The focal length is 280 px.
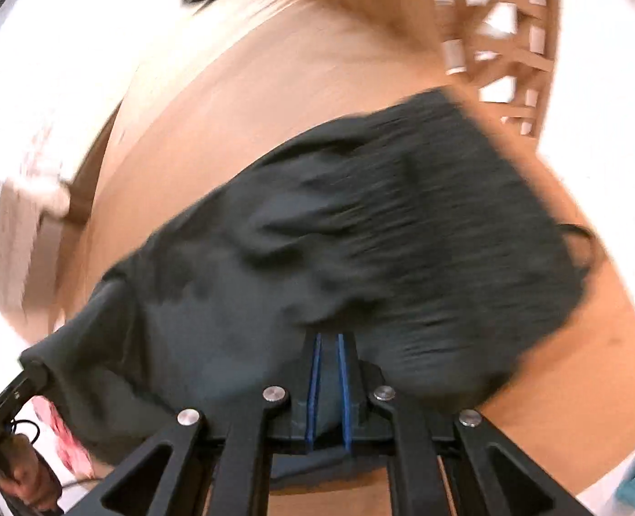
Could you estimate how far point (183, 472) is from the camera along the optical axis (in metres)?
0.041

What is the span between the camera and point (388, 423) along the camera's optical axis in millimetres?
61

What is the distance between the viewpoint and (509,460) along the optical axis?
0.040 m

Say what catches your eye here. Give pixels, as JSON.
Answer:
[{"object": "garment", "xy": [373, 226]}]

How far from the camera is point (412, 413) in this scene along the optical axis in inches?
2.33

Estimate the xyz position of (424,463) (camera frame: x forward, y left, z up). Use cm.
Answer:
(4.4, -2.2, -4.3)

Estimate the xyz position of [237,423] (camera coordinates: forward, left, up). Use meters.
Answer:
(0.058, 0.020, -0.040)

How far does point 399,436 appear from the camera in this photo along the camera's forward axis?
0.172 ft

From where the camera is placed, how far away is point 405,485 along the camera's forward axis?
0.039 meters

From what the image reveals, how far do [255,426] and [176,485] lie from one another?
0.082 ft

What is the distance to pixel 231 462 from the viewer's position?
4.5cm

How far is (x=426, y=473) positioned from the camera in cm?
4.1

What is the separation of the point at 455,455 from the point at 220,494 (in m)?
0.055
